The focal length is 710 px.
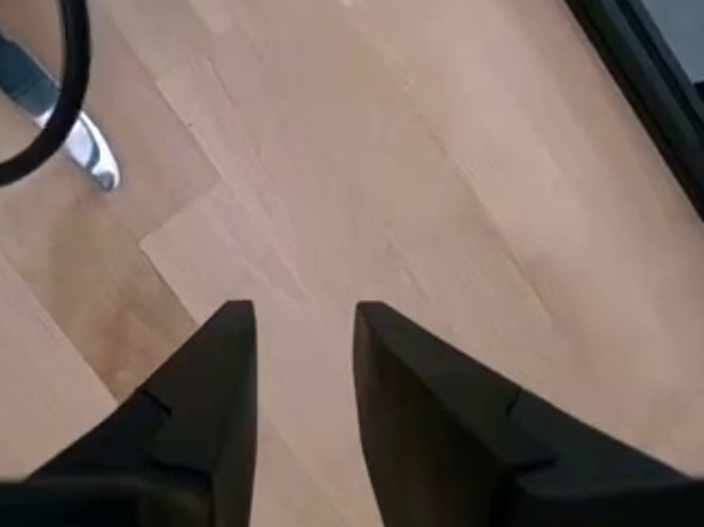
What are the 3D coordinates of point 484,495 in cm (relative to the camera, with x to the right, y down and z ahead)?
(1.2, 2.1, 6.8)

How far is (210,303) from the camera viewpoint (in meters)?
0.311

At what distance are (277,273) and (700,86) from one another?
26.4 centimetres

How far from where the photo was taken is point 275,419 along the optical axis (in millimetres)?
324

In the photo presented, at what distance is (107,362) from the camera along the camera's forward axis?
295mm

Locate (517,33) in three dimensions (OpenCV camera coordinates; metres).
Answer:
(0.080, -0.114, 0.361)

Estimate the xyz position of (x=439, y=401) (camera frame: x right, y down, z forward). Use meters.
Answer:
(0.009, 0.014, 0.076)

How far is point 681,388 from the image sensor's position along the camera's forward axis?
15.87 inches

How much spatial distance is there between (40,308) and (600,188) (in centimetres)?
27.9

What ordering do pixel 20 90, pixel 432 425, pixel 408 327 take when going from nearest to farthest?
pixel 432 425
pixel 408 327
pixel 20 90

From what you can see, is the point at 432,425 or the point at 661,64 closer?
the point at 432,425

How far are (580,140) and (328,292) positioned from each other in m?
0.153

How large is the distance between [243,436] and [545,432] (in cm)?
3.2

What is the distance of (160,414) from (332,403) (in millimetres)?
270

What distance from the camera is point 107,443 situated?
62 mm

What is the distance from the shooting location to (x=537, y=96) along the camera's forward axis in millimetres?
367

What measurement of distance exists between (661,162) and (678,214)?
2.9 cm

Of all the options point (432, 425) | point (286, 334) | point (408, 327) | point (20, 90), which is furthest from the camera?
point (286, 334)

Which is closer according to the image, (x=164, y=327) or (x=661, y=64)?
(x=164, y=327)

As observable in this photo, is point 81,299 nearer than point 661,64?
Yes

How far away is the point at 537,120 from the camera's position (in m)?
0.367

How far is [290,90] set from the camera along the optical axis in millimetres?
320

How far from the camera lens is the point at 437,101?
347mm
